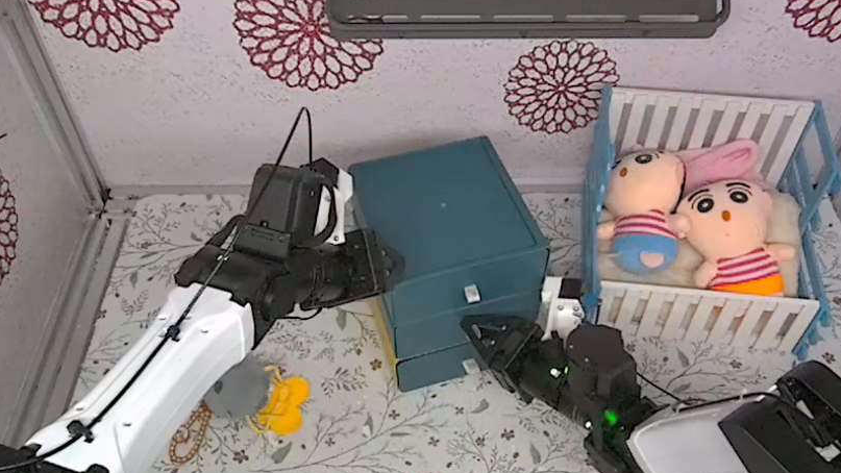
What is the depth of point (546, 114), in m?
1.191
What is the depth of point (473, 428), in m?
0.980
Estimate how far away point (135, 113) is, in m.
1.162
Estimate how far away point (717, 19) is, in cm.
94.4
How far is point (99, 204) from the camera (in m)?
1.264
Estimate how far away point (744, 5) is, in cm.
105.3
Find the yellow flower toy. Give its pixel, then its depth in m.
(283, 414), 0.989 m
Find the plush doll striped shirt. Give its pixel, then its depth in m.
(723, 225), 1.001 m
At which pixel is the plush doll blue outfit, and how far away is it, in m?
(646, 189), 1.051 m
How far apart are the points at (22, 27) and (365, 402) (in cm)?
66.9
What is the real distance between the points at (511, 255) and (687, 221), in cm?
28.2
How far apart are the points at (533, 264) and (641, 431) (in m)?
0.239
